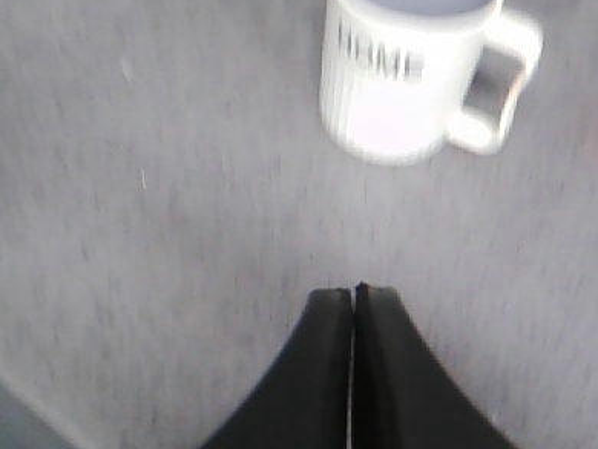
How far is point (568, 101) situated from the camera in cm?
43.4

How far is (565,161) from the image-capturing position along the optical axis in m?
0.405

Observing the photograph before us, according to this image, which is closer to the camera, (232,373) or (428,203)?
(232,373)

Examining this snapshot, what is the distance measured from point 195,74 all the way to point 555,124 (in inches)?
8.17

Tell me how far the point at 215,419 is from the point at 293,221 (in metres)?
0.104

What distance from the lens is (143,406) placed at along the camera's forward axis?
0.311 meters

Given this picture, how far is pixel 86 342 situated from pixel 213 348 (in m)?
0.052

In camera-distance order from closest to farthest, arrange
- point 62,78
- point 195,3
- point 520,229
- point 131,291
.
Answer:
point 131,291 < point 520,229 < point 62,78 < point 195,3

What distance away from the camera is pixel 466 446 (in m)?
0.073

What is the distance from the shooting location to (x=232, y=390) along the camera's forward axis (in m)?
0.316

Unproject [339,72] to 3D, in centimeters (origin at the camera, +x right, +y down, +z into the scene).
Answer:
(2.0, -7.4, 36.2)

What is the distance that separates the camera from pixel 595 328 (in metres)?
0.345

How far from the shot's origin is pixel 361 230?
36.9 cm

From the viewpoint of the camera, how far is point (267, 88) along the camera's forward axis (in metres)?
0.425

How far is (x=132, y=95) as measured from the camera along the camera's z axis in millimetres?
412

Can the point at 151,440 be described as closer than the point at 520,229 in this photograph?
Yes

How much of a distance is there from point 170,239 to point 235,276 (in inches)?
1.43

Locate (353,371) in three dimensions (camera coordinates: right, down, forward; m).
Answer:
(0.007, 0.018, 0.097)

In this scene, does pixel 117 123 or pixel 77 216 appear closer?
pixel 77 216

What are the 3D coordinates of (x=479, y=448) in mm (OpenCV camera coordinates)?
(17, 21, 73)

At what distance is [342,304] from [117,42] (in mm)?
365

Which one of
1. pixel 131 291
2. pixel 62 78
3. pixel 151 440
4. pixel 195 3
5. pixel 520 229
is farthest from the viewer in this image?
pixel 195 3

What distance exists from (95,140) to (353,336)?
0.319 metres
